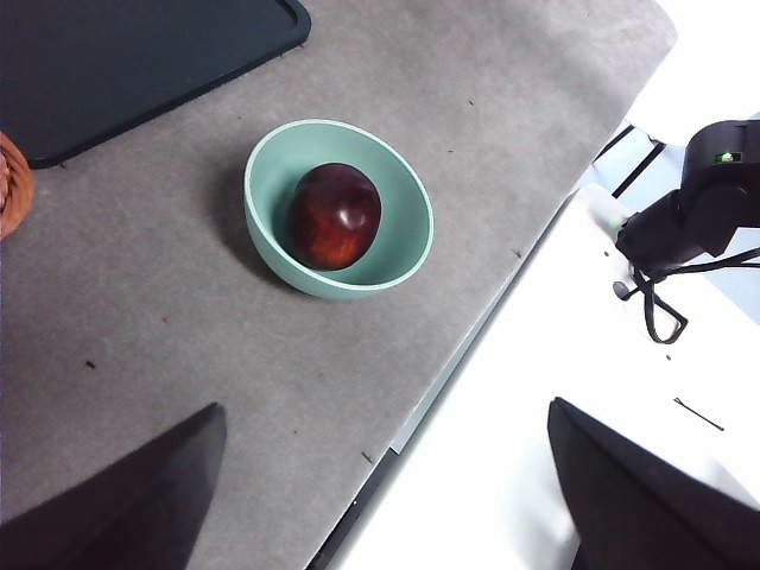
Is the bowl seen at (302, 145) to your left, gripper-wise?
yes
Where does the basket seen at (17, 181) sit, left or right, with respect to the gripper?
Left, as far as I can tell.
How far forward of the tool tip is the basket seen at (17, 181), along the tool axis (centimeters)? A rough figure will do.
14 cm ahead.
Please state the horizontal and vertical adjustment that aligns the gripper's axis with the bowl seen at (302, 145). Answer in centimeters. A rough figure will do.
Move 6 cm left and 3 cm up.
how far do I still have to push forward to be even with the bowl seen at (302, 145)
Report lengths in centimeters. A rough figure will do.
About 26 cm along the axis.
